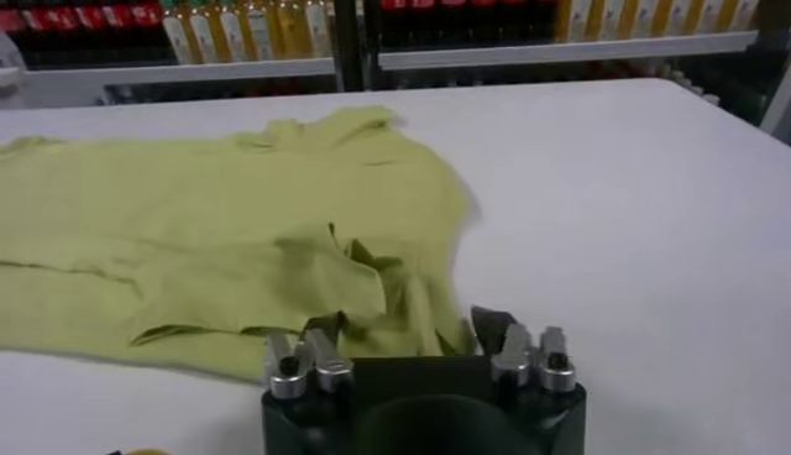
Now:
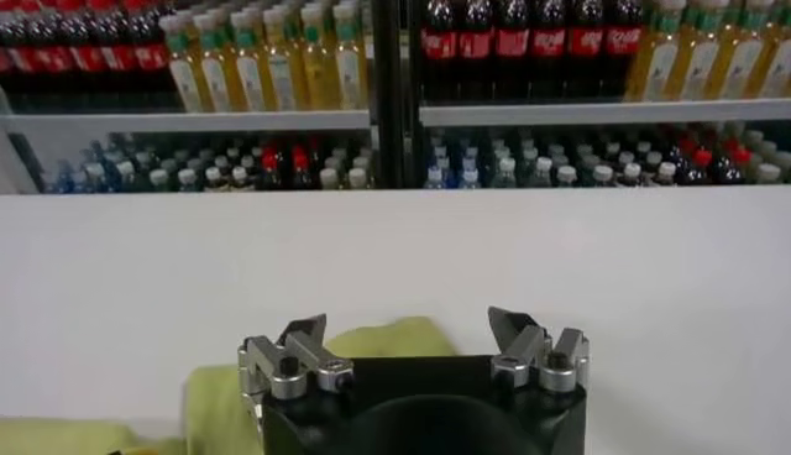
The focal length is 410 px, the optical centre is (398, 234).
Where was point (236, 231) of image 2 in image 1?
[222, 118]
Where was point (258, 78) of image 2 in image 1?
[240, 31]
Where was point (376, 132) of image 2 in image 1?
[340, 77]
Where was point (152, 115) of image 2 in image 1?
[150, 67]
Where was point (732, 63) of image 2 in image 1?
[638, 6]
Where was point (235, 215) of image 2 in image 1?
[221, 110]
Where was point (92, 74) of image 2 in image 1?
[95, 32]
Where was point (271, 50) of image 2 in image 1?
[249, 6]
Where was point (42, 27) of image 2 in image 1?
out of view
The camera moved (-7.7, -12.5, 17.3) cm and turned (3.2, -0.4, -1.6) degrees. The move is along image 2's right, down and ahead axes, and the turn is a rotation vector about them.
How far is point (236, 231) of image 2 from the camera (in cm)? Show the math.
Match in image 1: (222, 118)
Lens distortion: small
With the camera's turn undone = (222, 118) rotated by (-3.2, 0.4, 1.6) degrees = (231, 138)
Parallax in y = 138 - 231 = -93 px
Pixels from centre = 138 - 234 = -96 px
Depth = (focal length * move down - pixels from centre * move ahead) / parallax = (410 * (-12.5) - (-96) * 17.3) / (-93) = (-5125 - (-1660.8)) / (-93) = -3464.2 / (-93) = 37.2 cm
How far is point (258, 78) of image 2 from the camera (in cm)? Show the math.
Match in image 1: (240, 31)
Lens distortion: small
With the camera's turn undone = (240, 31) rotated by (-3.2, 0.4, 1.6) degrees = (253, 55)
Parallax in y = 55 - 78 = -23 px
Pixels from centre = 55 - 234 = -179 px
Depth = (focal length * move down - pixels from centre * move ahead) / parallax = (410 * (-12.5) - (-179) * 17.3) / (-23) = (-5125 - (-3096.7)) / (-23) = -2028.3 / (-23) = 88.2 cm
